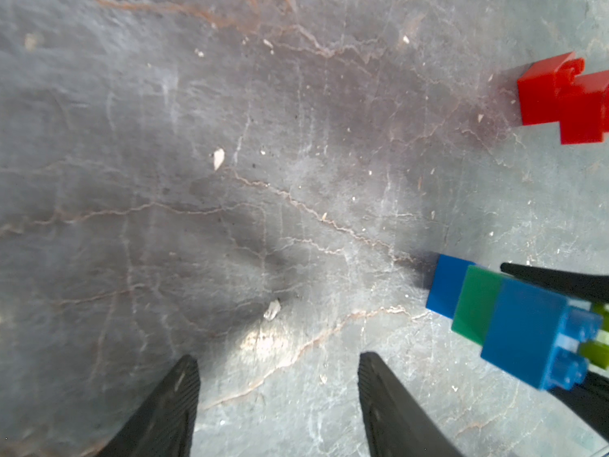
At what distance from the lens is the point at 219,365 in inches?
3.98

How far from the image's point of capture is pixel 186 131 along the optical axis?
0.272 ft

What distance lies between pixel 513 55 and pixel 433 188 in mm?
112

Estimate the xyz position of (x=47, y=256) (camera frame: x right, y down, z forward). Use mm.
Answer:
(-70, 7, 67)

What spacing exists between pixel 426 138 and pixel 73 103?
15.4 cm

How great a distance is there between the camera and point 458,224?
0.595 ft

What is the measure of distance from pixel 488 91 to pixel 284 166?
0.15 metres

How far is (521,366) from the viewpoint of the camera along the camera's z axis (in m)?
0.12

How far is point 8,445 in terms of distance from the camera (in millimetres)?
68

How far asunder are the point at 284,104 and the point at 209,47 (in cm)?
3.1

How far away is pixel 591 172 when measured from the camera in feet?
1.01

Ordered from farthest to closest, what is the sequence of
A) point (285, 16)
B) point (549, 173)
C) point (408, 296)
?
point (549, 173), point (408, 296), point (285, 16)

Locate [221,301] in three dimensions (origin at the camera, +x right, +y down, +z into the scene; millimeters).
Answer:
(-31, 25, 98)

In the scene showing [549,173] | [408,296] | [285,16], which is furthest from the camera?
[549,173]

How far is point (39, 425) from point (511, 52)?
28.8 cm

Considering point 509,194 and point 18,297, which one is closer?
point 18,297

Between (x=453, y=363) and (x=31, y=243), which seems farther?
(x=453, y=363)

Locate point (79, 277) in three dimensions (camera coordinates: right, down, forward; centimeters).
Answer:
(-6.5, 1.3, 7.2)

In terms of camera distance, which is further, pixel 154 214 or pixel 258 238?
pixel 258 238

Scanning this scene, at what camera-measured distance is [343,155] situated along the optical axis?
0.397ft

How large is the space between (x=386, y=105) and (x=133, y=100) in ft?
0.35

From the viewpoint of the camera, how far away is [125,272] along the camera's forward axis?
0.08 meters

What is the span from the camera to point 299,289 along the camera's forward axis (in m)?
0.12
